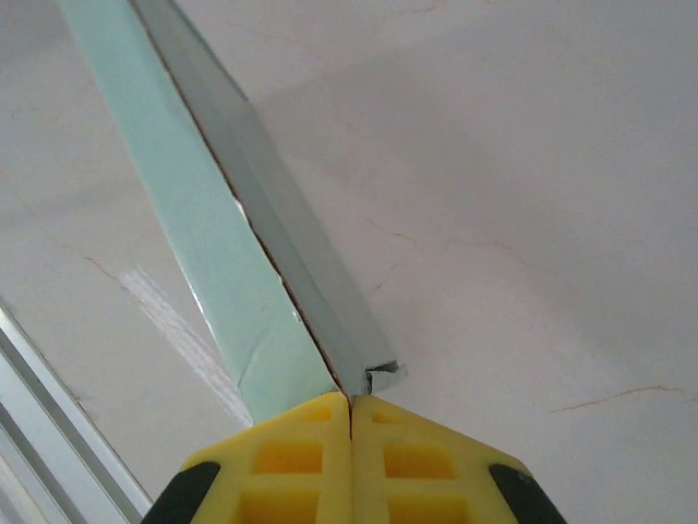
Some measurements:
> How much distance separates the camera from pixel 676,498?
23.2 cm.
> Tell me the distance between the camera and pixel 518,186.
26.3 cm.
> distance from camera to pixel 622,343?
24.5 cm.
> What's the depth to pixel 344,128?
28.0 cm.
> Pixel 43,447 is how far from the camera?
27.3 cm.
> Is pixel 482,253 out past 30 cm from the camera? Return a boolean.
False
> Give the depth of pixel 407,236 relative to the camera.
26.6 cm.
